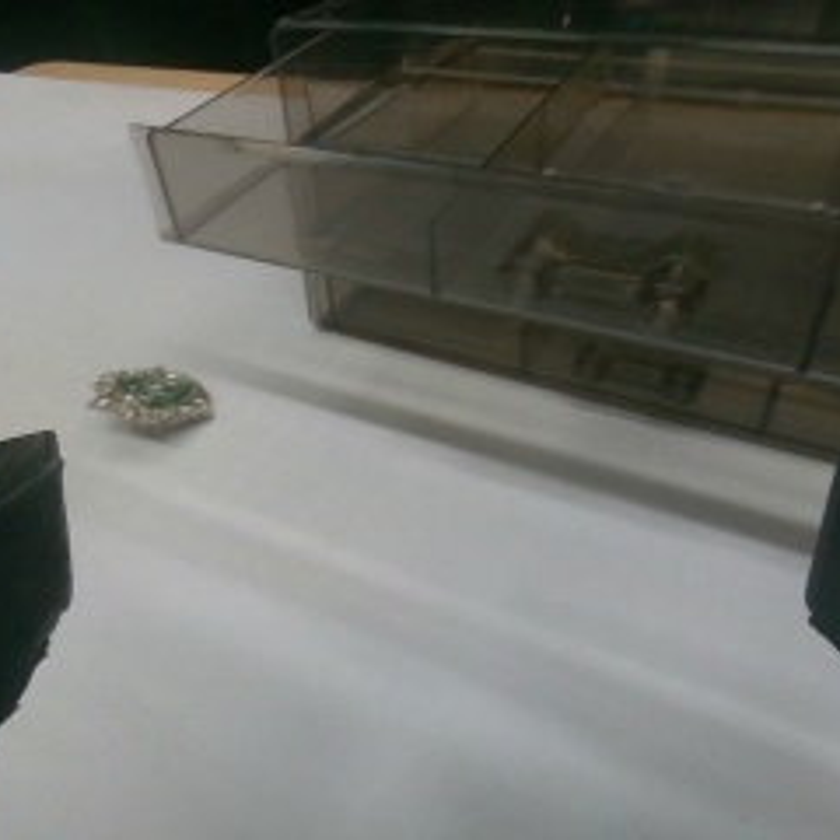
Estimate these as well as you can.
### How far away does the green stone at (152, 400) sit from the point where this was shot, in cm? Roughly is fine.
25 cm

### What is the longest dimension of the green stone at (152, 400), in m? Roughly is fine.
0.04 m

